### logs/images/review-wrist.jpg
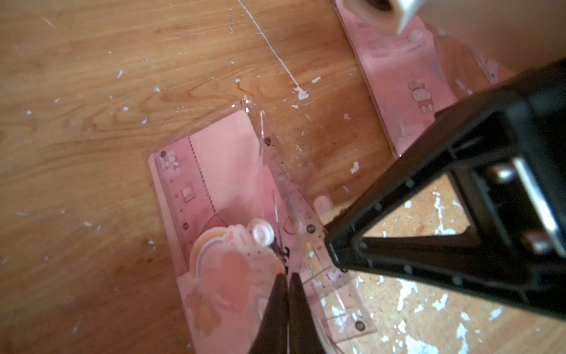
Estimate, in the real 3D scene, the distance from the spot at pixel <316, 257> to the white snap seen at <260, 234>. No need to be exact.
approx. 0.04m

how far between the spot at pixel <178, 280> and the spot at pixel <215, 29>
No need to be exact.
approx. 0.20m

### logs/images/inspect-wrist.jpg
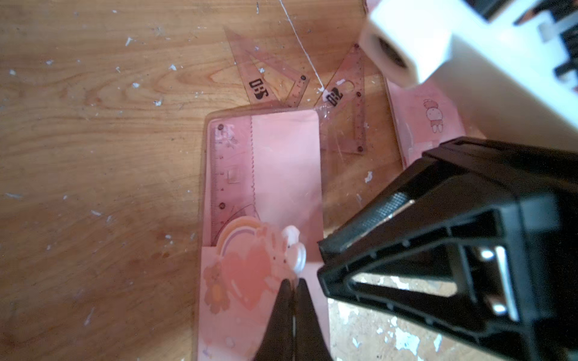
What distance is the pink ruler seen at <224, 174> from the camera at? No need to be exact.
approx. 0.14m

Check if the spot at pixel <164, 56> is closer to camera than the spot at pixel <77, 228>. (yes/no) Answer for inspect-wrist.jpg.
no

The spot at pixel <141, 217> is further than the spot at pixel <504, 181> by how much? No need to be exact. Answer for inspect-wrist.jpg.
approx. 0.05m

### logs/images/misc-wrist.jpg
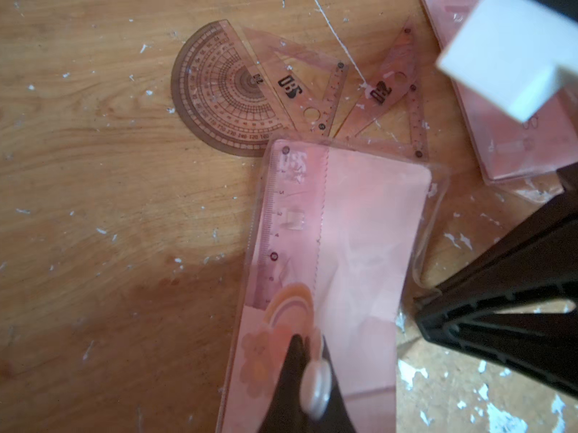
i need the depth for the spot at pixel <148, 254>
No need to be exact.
approx. 0.13m

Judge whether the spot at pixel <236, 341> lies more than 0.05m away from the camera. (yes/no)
yes

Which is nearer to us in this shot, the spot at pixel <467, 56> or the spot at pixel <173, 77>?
the spot at pixel <467, 56>

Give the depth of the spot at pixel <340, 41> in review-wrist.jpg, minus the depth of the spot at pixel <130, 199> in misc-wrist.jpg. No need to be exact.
0.06m

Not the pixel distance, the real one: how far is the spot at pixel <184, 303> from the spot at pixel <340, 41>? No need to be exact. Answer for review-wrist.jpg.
approx. 0.24m

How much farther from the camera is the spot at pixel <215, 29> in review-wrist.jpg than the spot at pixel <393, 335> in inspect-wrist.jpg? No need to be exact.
0.03m

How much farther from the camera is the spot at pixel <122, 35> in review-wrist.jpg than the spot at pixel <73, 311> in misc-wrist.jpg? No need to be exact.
0.05m

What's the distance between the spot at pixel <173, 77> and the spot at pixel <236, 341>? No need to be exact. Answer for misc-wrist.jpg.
approx. 0.15m

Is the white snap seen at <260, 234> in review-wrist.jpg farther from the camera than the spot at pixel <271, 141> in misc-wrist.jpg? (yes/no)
no

